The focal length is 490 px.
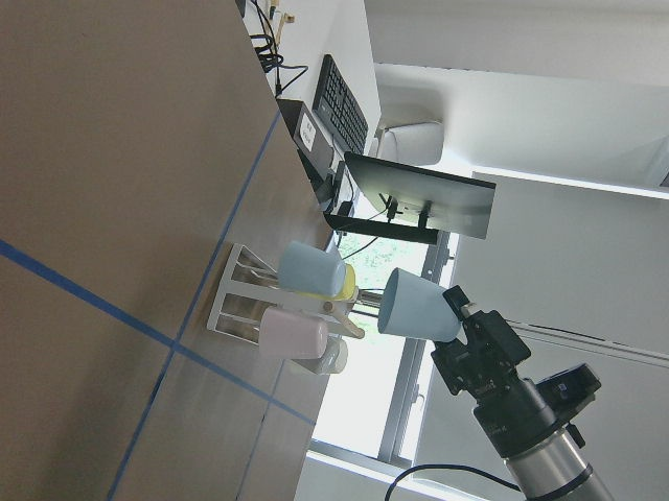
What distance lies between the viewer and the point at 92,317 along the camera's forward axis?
1.576 feet

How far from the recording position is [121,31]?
1.469ft

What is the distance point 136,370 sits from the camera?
22.05 inches

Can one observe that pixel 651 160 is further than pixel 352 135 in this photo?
Yes

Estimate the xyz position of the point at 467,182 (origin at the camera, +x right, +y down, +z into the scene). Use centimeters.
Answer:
(26.0, -14.0, 95.4)

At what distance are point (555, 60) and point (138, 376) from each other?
216.7 centimetres

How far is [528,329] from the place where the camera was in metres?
1.30

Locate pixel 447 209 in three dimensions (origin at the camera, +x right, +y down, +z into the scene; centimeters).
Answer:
(26.8, -10.5, 115.5)

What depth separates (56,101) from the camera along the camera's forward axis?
1.308 feet

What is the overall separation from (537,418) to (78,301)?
1.565ft

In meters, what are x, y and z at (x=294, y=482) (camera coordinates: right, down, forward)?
(-0.103, 0.578, 1.222)

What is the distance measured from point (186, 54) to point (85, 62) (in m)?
0.14

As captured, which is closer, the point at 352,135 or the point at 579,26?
the point at 352,135

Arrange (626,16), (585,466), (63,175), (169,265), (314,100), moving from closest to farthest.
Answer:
(63,175) → (585,466) → (169,265) → (314,100) → (626,16)

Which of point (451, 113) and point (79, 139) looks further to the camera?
point (451, 113)

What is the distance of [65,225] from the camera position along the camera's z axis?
1.409ft

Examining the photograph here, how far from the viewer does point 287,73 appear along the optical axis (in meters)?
1.01

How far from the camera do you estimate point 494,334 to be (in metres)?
0.51

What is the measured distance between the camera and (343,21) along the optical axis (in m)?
1.24

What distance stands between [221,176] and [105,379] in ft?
0.95

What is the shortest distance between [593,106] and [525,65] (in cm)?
37.0

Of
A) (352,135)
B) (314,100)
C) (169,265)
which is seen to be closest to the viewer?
(169,265)

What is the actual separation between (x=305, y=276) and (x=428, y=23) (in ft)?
6.61
